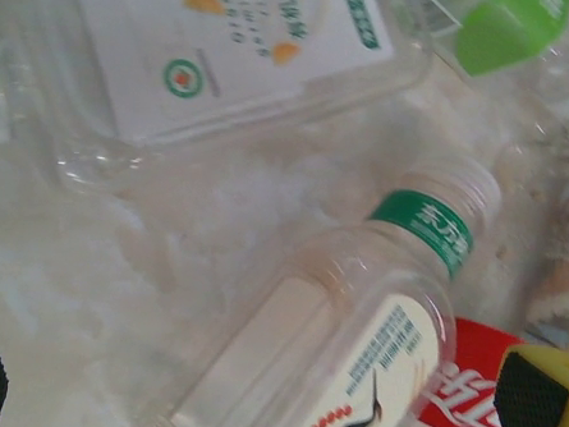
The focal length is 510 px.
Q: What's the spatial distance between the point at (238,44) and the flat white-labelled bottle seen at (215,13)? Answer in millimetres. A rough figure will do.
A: 11 mm
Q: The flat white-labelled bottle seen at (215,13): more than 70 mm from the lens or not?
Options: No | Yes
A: Yes
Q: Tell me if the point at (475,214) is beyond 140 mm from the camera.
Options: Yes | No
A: Yes
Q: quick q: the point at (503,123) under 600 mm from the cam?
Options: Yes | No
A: Yes
